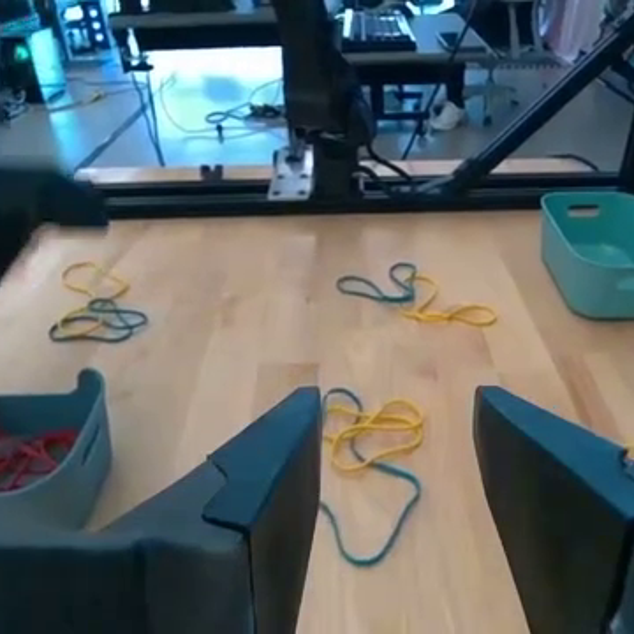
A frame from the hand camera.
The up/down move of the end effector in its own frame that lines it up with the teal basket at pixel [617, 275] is 6.7 cm down.
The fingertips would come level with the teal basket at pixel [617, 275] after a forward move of 35.7 cm.
